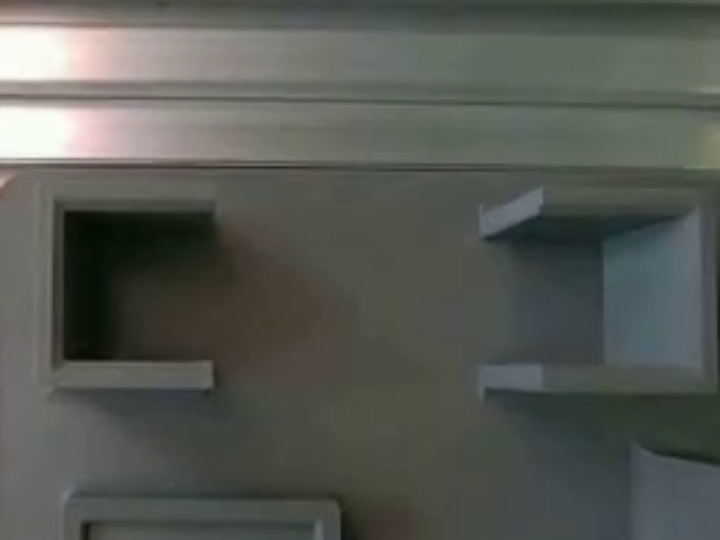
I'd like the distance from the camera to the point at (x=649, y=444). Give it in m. 0.256 m
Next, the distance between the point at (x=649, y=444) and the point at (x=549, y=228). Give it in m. 0.058 m
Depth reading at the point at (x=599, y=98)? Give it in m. 0.267 m
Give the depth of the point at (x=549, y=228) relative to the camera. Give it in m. 0.231 m
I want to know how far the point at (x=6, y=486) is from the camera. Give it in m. 0.229 m
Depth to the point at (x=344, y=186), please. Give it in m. 0.248 m
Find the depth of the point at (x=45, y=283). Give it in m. 0.196 m
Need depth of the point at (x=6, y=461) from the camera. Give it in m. 0.230 m
